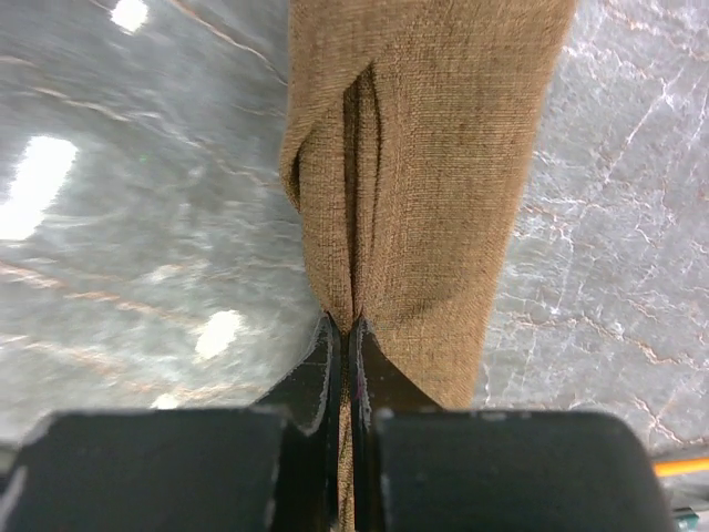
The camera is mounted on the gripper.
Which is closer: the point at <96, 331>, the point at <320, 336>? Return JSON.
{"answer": "point at <320, 336>"}
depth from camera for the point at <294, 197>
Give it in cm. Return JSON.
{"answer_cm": 14}
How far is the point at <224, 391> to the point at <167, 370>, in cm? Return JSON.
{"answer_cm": 2}
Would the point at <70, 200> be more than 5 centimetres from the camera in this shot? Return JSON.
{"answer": true}
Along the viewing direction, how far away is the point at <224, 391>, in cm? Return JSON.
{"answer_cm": 17}
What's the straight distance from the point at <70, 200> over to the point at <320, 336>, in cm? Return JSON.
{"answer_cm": 9}
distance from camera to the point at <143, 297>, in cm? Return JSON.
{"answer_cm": 15}
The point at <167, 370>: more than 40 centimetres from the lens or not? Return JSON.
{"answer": false}
